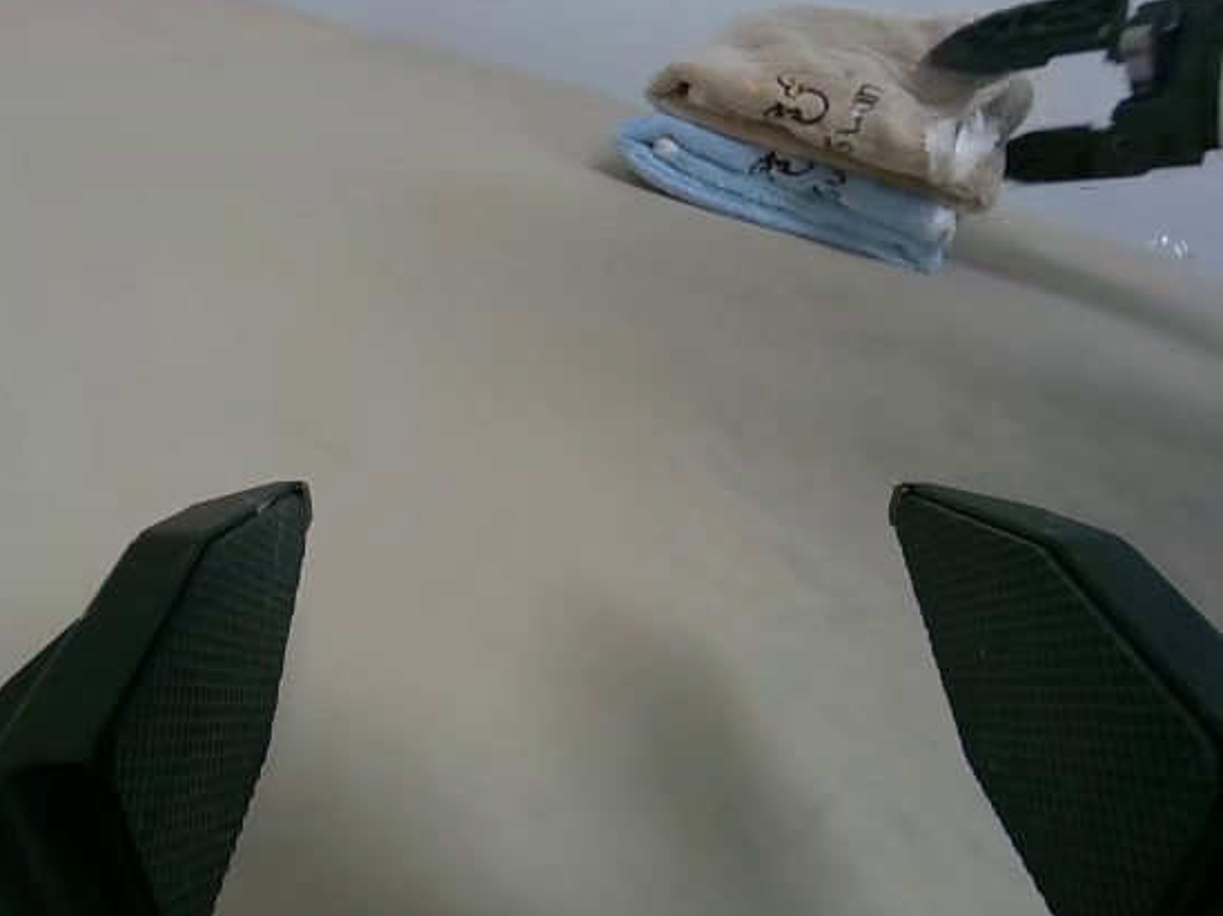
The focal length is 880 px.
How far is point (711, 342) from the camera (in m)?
0.261
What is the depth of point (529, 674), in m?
0.130
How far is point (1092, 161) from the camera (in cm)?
37.2
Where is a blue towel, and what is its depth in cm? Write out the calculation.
Position in the image: (800, 197)
Edges: (618, 140), (948, 243)
Size in pixels = sqrt((948 - 618)^2 + (243 - 140)^2) = 346 px
True size ≈ 15.1 cm
Distance from the camera = focal length * true size / size in pixels = 880 * 15.1 / 346 = 38.4 cm
